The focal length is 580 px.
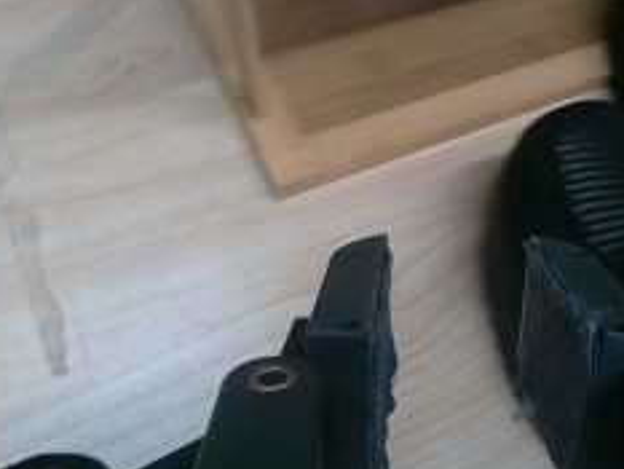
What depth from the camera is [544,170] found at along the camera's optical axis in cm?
19.6

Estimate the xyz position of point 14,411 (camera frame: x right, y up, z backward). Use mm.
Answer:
(-99, -61, -212)

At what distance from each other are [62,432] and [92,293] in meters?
0.05

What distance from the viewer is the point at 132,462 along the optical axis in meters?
0.20

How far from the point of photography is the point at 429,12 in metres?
0.31

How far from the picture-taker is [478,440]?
19.5 centimetres

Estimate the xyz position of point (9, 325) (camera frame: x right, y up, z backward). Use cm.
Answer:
(-10.8, -3.4, -22.9)

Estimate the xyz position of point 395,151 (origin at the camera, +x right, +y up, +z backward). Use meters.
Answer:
(0.038, 0.037, -0.257)

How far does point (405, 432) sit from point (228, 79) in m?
0.18

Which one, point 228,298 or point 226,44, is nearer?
point 228,298

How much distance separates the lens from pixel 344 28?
30.2 cm

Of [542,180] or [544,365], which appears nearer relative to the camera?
[544,365]

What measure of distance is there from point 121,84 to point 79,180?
0.06 m

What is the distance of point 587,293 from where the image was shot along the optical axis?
0.08 metres

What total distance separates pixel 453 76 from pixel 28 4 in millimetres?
217

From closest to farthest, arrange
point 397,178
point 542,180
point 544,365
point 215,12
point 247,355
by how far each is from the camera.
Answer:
point 544,365 < point 542,180 < point 247,355 < point 397,178 < point 215,12

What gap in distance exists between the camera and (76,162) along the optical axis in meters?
0.27

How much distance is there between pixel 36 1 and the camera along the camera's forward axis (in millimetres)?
324

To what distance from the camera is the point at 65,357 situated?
0.22 m

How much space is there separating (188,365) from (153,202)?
7.4cm

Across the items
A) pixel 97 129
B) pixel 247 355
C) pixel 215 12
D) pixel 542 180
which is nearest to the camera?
pixel 542 180

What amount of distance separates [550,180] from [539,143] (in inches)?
0.71

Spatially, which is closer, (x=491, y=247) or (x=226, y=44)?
(x=491, y=247)
